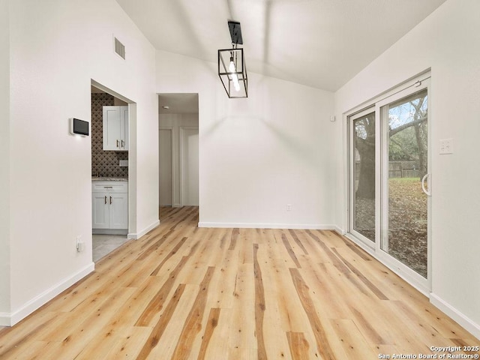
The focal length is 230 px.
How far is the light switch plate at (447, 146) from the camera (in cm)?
180.5
